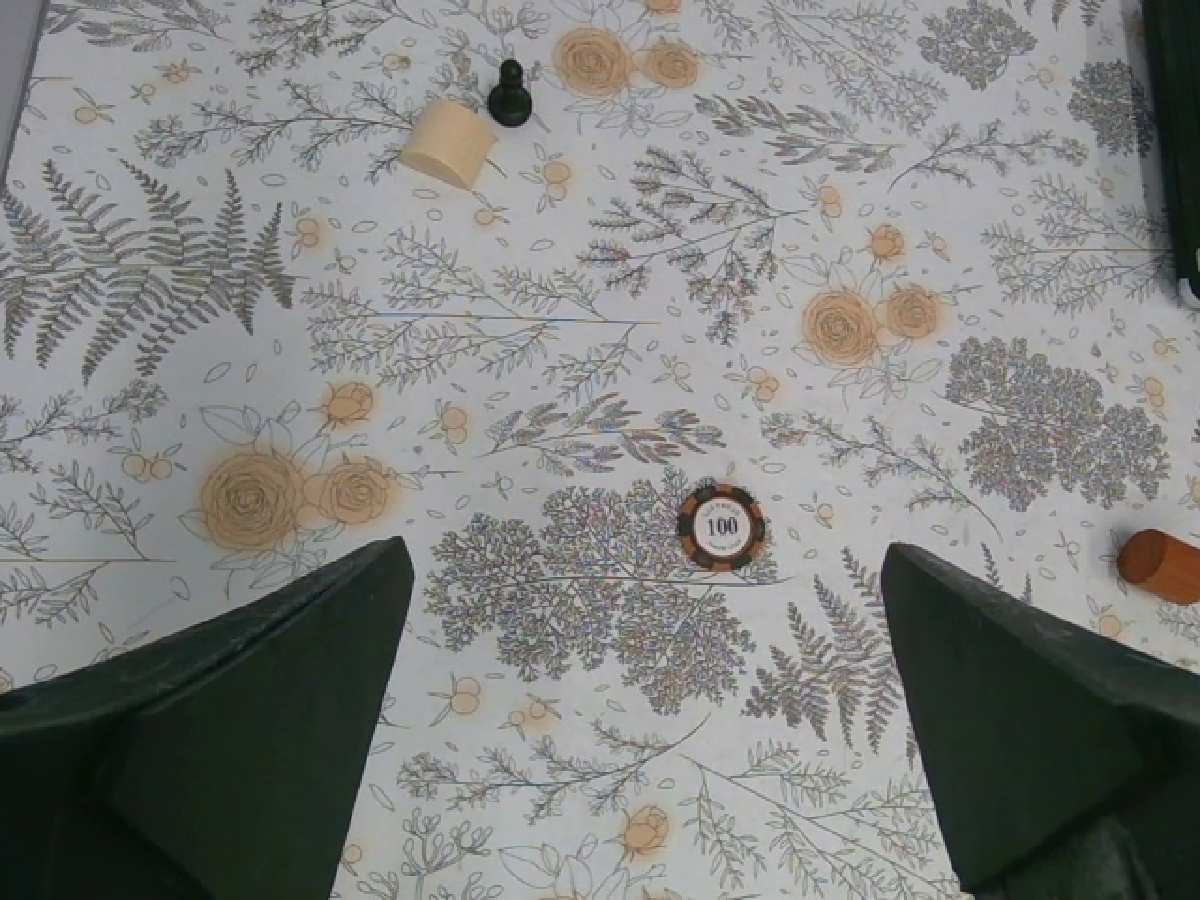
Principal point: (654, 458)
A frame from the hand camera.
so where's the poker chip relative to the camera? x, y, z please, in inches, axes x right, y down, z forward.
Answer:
(1.1, 1.0, 14.4)
